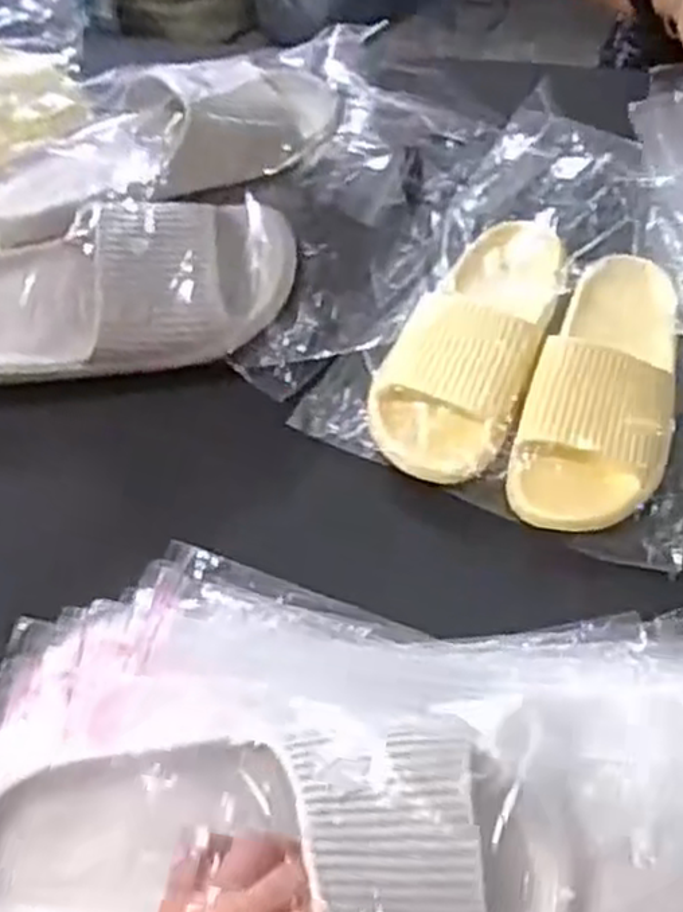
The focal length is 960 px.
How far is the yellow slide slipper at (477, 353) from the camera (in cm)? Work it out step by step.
Opposite edges: (515, 220), (416, 479)
Actual size across the view ≈ 20.3 cm
Size in pixels = √((515 - 416)² + (479 - 220)²) = 277 px
Depth = focal length × actual size / size in pixels = 960 × 20.3 / 277 = 70.4 cm
